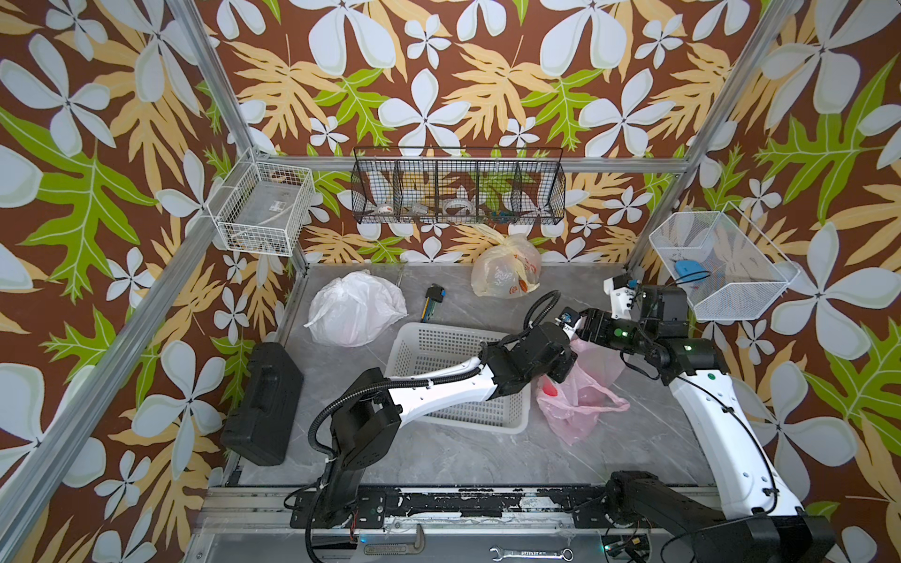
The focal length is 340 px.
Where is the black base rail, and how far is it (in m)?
(588, 505), 0.747 m
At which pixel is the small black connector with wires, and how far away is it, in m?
(434, 295), 1.124 m
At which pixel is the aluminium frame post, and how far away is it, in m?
(668, 207), 1.048 m
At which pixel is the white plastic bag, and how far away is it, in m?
(372, 306), 0.966 m
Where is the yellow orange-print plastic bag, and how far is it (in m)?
(509, 269), 1.068 m
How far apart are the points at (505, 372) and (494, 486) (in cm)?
37.2
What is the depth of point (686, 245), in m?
0.989
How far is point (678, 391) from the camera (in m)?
0.502
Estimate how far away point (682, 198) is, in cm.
101.0
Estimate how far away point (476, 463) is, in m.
0.823
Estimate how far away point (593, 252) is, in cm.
123.5
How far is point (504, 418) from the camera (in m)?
0.879
